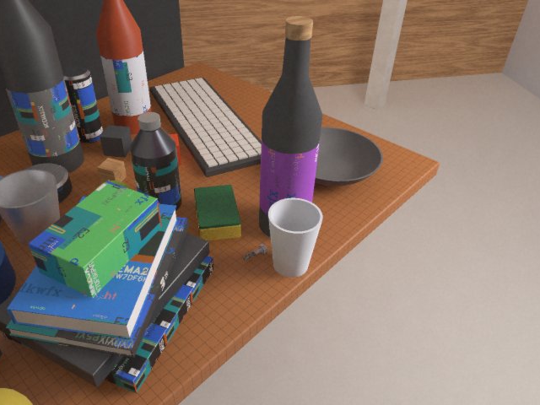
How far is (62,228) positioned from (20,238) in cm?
19.9

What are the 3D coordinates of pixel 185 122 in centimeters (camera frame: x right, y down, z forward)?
(-16.6, -15.6, 89.9)

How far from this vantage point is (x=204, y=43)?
9.220ft

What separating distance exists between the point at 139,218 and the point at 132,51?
1.359 feet

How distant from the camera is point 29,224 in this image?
61.4cm

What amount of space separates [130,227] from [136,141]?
0.625ft

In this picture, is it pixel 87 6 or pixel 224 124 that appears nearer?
pixel 224 124

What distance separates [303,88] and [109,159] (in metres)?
0.38

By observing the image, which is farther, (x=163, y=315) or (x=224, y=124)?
(x=224, y=124)

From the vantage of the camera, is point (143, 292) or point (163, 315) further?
point (163, 315)

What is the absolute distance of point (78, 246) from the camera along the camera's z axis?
0.47m

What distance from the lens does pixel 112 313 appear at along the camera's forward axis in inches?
18.13

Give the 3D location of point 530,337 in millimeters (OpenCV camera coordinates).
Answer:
(902, 468, 1674)

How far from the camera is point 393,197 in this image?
76.6cm

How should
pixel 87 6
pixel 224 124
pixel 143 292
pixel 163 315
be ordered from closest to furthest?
pixel 143 292
pixel 163 315
pixel 224 124
pixel 87 6

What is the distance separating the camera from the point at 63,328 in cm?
47.1

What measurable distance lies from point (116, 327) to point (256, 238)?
26.9 centimetres

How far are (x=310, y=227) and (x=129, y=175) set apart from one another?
0.35 meters

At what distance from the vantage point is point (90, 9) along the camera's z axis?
975 mm

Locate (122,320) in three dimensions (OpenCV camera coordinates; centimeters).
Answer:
(-14.7, 11.7, 45.5)

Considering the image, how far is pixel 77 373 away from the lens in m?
0.47

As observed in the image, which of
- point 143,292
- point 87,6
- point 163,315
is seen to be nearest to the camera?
point 143,292

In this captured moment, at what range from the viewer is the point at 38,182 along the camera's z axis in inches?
26.01
